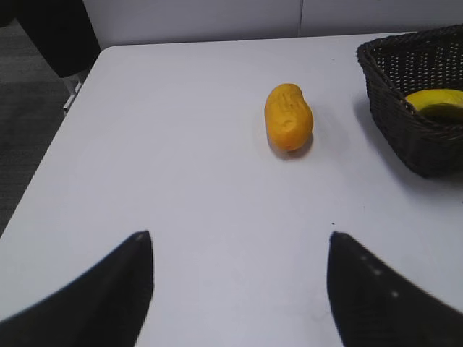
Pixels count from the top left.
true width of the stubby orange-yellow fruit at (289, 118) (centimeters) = 6
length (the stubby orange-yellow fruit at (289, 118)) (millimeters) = 102
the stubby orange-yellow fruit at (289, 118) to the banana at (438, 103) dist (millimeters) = 188
